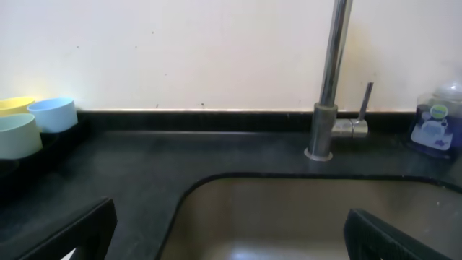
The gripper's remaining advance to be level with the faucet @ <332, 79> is 29.3 centimeters.
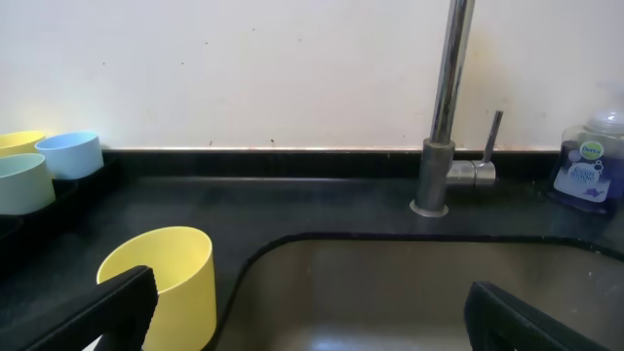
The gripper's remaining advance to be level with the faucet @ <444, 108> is 29.4 centimeters.
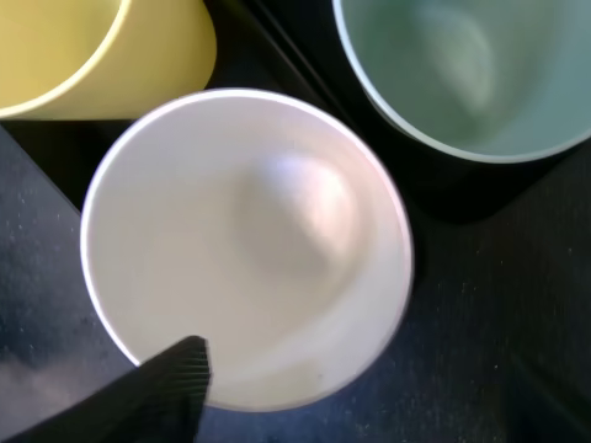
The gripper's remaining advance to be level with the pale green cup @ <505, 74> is 9.7 centimeters.
